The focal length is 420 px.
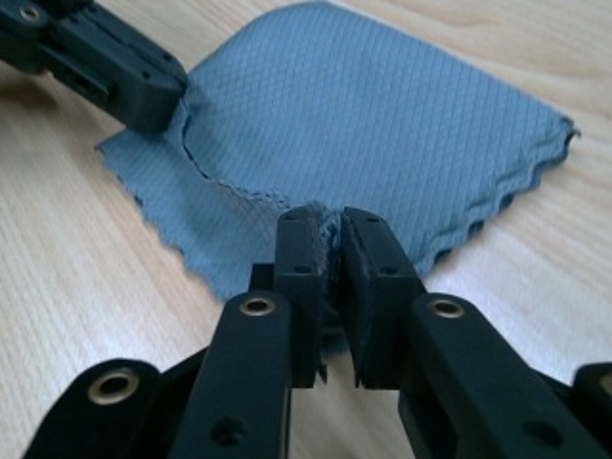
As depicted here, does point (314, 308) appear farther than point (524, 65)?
No

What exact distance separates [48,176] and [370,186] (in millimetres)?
126

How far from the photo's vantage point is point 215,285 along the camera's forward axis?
11.8 cm

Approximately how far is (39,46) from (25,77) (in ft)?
0.317

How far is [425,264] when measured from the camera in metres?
0.111

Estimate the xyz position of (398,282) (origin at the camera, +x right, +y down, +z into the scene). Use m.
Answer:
(0.016, 0.009, 0.073)

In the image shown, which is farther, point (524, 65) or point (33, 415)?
point (524, 65)

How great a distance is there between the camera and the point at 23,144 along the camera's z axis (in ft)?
0.562

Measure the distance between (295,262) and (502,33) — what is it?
0.520ft

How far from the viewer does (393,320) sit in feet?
0.246

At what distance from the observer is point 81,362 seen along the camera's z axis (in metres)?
0.118

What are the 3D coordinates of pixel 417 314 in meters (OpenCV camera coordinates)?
(0.018, 0.014, 0.067)

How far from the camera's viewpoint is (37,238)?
0.144 meters

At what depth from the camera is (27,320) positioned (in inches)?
4.98

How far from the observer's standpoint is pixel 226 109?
0.511ft

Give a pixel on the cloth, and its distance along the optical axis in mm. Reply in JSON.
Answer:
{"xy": [368, 134], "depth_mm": 135}

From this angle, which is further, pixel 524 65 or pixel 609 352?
pixel 524 65

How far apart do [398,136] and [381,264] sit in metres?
0.067
